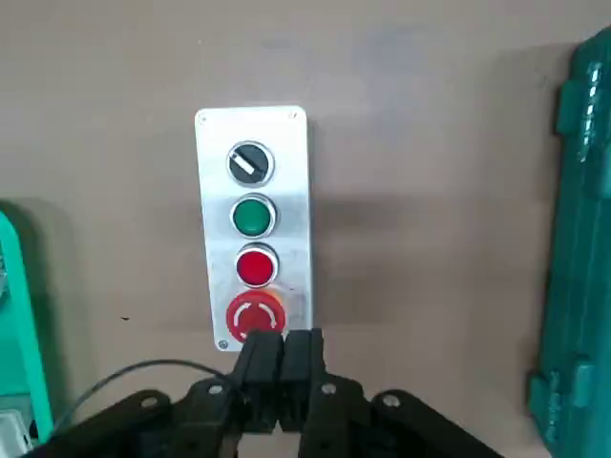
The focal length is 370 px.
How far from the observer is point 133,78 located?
0.292 meters

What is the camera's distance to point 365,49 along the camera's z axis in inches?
11.13

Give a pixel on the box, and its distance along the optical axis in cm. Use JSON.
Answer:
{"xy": [286, 224], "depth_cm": 24.4}

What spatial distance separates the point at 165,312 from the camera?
1.100 feet

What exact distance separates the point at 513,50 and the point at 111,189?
0.342 metres

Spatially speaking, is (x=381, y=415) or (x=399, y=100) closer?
(x=381, y=415)

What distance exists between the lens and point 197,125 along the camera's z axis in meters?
0.232

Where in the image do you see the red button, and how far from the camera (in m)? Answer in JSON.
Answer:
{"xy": [253, 315], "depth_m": 0.236}

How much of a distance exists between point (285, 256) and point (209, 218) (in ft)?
0.185

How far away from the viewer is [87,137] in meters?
0.303

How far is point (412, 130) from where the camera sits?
29.5 cm

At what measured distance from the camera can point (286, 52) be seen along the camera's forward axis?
285 millimetres

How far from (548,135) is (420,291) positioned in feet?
0.534

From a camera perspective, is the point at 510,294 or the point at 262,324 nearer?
the point at 262,324

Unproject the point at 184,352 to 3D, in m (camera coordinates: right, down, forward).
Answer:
(-0.116, 0.112, 0.344)

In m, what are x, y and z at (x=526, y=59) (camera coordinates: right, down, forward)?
(0.168, -0.134, 0.281)

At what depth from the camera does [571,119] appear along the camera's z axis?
0.270 m

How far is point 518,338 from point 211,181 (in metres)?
0.299

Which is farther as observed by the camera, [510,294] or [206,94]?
[510,294]
